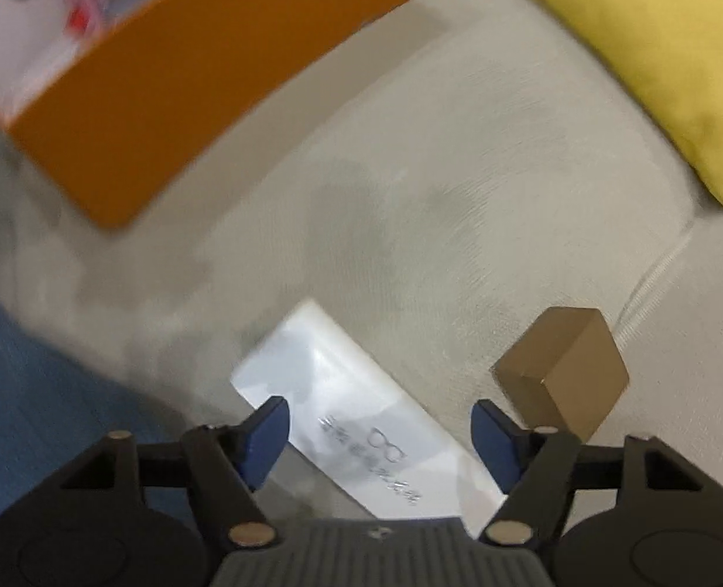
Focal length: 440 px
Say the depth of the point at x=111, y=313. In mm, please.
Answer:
229 millimetres
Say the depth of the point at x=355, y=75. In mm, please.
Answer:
274 millimetres
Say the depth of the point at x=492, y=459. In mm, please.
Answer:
106 millimetres
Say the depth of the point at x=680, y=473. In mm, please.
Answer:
60 millimetres
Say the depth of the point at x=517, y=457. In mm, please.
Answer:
89 millimetres
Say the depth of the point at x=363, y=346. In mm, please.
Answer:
245 millimetres
